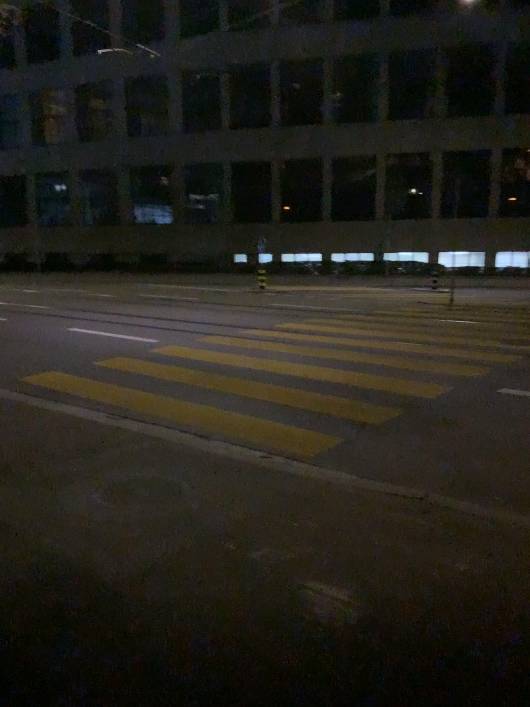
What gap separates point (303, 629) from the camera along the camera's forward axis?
2.37 m

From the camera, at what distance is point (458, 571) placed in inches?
109

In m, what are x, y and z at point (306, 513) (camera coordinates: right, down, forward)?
(0.25, 0.99, 3.49)

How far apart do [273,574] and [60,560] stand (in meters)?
1.08

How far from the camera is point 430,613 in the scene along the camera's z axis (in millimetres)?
2451

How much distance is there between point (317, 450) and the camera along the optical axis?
4.78m

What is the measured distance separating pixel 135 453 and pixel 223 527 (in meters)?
1.63

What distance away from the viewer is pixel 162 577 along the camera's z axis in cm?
280

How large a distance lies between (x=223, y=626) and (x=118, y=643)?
416 millimetres

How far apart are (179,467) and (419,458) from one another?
182cm

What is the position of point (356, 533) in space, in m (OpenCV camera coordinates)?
(0.50, 1.02, 3.20)

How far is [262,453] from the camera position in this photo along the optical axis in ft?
15.6

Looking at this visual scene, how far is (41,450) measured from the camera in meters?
4.68

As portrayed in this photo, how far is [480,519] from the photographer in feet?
10.9

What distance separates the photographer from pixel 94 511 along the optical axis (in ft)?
11.7

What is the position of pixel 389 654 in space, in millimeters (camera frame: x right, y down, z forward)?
(468, 1152, 2199)
